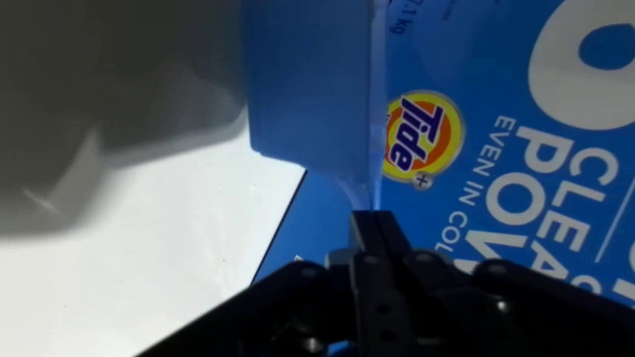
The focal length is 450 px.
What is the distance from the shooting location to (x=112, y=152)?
0.491ft

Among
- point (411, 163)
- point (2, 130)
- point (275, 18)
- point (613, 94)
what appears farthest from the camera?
point (411, 163)

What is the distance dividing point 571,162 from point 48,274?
0.203 metres

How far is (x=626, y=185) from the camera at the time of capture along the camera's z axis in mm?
179

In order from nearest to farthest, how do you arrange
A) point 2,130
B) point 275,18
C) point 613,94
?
point 2,130
point 275,18
point 613,94

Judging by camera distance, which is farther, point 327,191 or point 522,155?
point 327,191

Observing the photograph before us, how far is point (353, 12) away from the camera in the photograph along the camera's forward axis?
0.477 ft

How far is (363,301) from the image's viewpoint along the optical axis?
100 millimetres

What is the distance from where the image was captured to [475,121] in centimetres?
21.1

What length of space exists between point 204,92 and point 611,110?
6.42 inches

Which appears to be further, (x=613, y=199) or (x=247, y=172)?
(x=247, y=172)

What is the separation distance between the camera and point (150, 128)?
0.521 ft

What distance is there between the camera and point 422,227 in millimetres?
211

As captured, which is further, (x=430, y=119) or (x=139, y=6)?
(x=430, y=119)

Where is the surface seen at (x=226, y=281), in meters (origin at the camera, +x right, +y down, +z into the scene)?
(-0.048, 0.054, 0.232)

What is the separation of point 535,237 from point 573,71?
73 millimetres

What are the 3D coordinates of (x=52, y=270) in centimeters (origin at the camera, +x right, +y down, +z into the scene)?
(-9.0, 3.1, 14.8)

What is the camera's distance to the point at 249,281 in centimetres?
24.8

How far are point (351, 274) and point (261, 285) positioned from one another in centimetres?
2.5

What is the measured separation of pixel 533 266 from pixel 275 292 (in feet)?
0.411

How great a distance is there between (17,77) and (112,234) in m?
0.066

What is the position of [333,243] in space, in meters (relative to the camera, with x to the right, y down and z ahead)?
(0.008, 0.034, 0.230)

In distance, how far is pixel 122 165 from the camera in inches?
6.11
